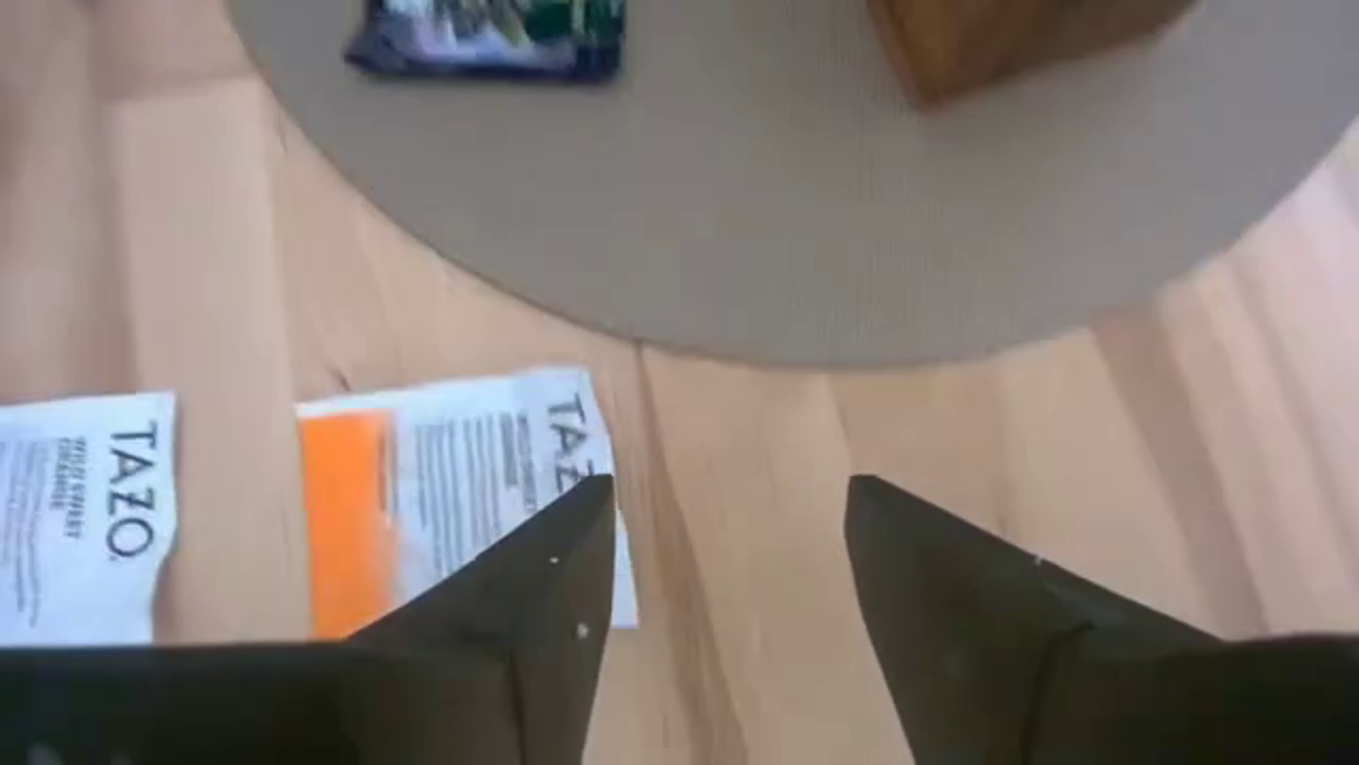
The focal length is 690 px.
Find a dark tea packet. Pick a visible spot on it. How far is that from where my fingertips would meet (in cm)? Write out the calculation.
Where the fingertips would meet: at (743, 502), depth ~ 10.9 cm
Dark tea packet: at (427, 39), depth ~ 19.2 cm
Ahead = object depth - fingertip depth = 19.2 - 10.9 = 8.3 cm
Right of the fingertips ~ -8.0 cm
Down from the fingertips ~ -11.5 cm
Total distance = sqrt(ahead**2 + right**2 + down**2) = sqrt(8.3**2 + (-8.0)**2 + (-11.5)**2) = 16.3 cm
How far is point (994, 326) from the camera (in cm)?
18.2
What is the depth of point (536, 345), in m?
0.183
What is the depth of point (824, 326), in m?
0.183
